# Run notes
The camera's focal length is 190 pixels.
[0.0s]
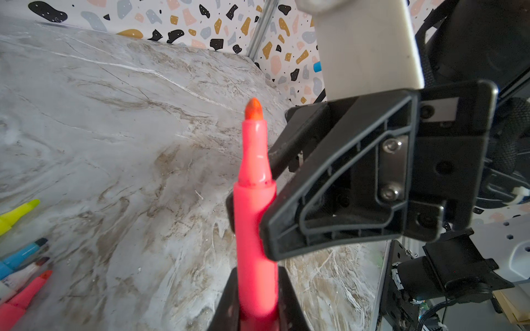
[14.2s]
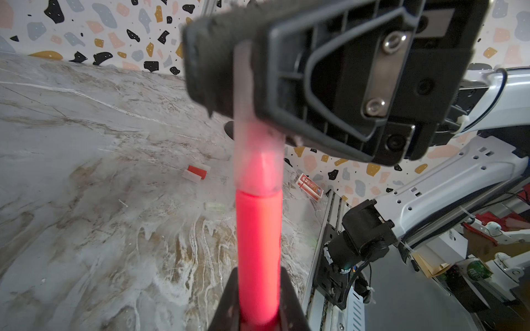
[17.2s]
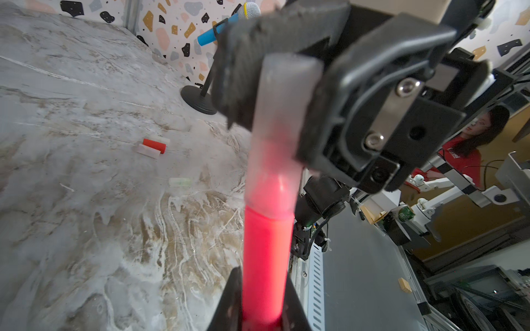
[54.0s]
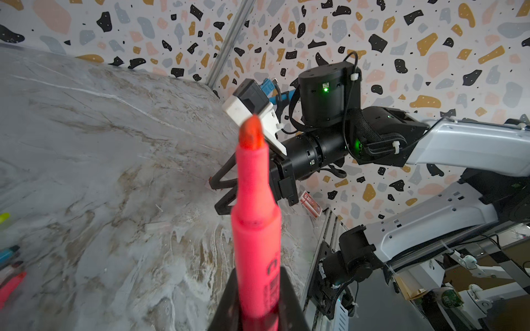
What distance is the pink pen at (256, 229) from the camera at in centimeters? 5.1
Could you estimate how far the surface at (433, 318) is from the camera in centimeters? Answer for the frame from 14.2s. 47.6
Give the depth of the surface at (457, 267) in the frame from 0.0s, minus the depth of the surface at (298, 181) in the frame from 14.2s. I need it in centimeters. -30.5
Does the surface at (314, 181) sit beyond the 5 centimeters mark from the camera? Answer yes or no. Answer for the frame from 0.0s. Yes.
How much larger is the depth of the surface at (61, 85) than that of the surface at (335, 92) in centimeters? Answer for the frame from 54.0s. 13.6
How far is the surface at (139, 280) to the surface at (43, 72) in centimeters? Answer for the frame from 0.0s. 31.9
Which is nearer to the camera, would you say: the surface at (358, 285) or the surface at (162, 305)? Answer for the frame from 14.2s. surface at (162, 305)
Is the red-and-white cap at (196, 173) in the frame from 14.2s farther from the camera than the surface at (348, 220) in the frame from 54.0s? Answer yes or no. No.
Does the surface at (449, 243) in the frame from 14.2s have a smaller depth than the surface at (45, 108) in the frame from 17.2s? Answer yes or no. No.
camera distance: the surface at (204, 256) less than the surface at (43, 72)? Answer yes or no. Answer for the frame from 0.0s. Yes.
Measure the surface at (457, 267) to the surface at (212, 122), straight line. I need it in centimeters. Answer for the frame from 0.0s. 48.0
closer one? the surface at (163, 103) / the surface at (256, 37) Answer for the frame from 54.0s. surface at (163, 103)
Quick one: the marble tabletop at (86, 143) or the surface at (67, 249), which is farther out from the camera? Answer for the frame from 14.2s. marble tabletop at (86, 143)
